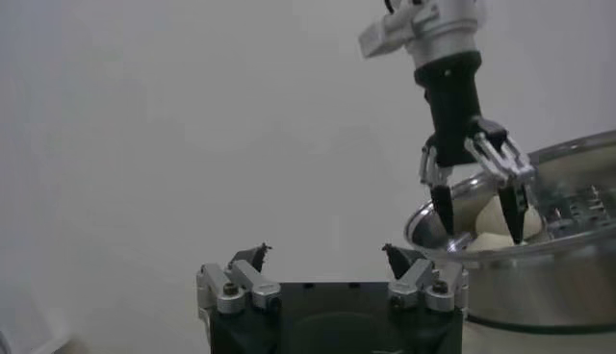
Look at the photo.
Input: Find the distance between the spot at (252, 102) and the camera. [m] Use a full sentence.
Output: The distance between the lens and the spot at (252, 102) is 0.592 meters.
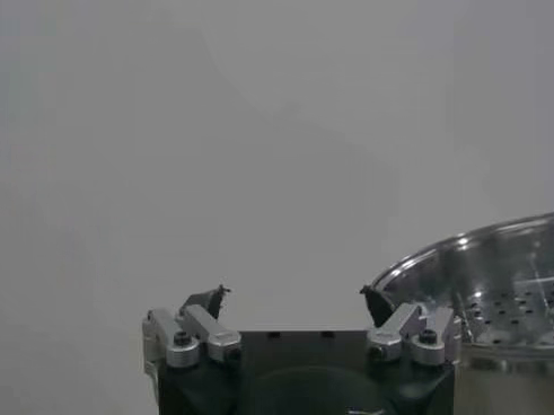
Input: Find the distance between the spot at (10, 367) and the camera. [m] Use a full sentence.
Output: The distance between the lens and the spot at (10, 367) is 0.575 meters.
